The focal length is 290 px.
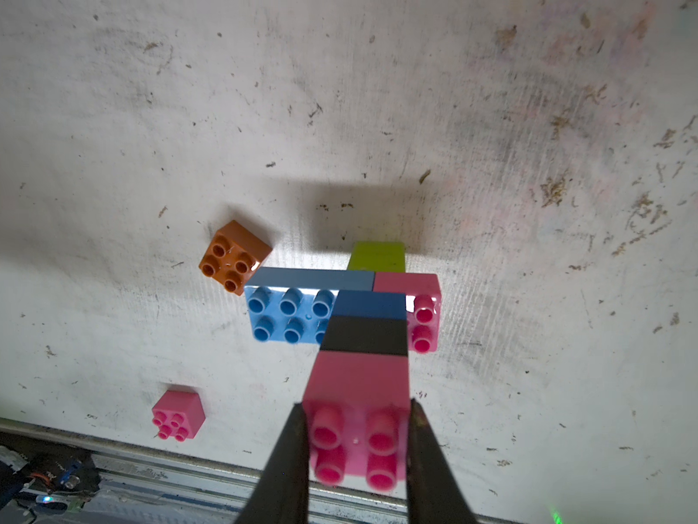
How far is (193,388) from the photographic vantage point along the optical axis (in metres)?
0.26

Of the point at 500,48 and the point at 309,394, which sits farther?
the point at 500,48

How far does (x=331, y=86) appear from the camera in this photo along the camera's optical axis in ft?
0.51

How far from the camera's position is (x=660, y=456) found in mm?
229

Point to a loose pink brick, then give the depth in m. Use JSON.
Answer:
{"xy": [178, 415], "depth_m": 0.251}

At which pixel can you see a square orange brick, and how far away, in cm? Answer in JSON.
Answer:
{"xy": [233, 259], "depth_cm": 18.4}

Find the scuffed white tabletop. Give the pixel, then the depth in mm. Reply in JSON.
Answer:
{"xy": [521, 136], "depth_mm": 154}

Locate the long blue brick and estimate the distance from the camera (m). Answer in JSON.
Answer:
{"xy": [289, 313], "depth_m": 0.145}

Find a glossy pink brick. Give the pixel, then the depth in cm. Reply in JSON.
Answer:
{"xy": [355, 376], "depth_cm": 9.2}

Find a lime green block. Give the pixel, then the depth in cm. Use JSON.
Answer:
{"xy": [378, 256], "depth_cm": 17.4}

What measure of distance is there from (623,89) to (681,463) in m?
0.28

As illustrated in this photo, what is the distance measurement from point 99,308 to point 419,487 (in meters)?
0.27

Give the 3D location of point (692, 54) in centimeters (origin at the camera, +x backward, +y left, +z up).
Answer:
(-13.1, -16.3, 9.2)

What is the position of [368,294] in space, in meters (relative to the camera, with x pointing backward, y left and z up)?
(-0.131, -0.009, -0.013)

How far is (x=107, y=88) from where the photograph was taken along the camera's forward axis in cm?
17.1

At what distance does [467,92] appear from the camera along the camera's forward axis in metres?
0.15

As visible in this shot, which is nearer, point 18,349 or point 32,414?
point 18,349

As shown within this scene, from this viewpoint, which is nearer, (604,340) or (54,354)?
(604,340)

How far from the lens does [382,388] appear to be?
0.09 metres

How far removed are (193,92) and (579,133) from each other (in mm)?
212

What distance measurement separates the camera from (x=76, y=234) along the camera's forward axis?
0.695 feet

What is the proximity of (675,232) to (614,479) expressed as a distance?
208mm

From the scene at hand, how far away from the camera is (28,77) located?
0.570 ft
